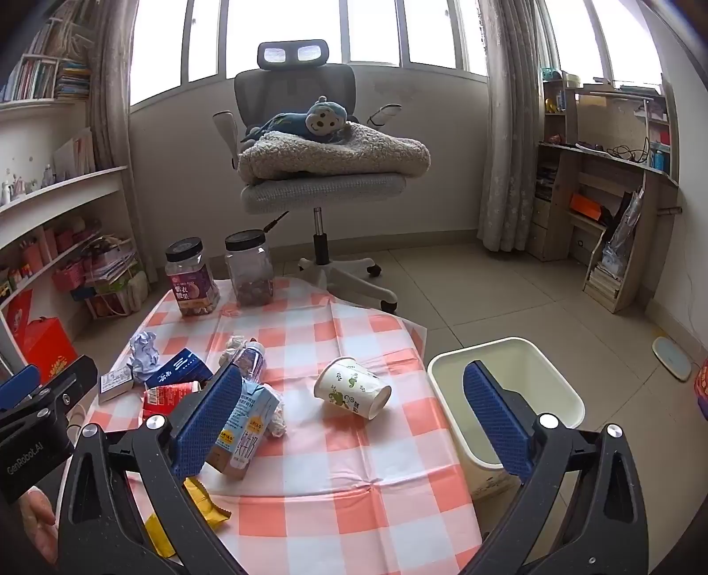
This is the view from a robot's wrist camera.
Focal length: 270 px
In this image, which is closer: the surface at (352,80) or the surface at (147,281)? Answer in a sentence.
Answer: Of the surface at (352,80) and the surface at (147,281), nearest the camera position is the surface at (352,80).
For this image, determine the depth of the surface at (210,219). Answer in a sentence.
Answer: Looking through the camera, the surface at (210,219) is about 1.29 m away.
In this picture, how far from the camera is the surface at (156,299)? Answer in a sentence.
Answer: The range from the camera to the surface at (156,299) is 1.19 m.
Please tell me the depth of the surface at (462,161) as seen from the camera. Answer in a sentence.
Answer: From the lens, the surface at (462,161) is about 1.39 m away.
